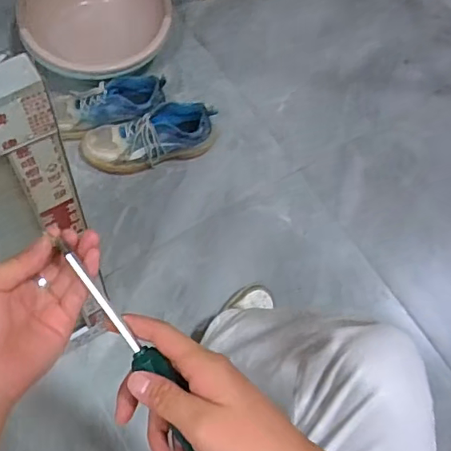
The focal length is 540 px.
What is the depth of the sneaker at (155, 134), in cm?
113.0
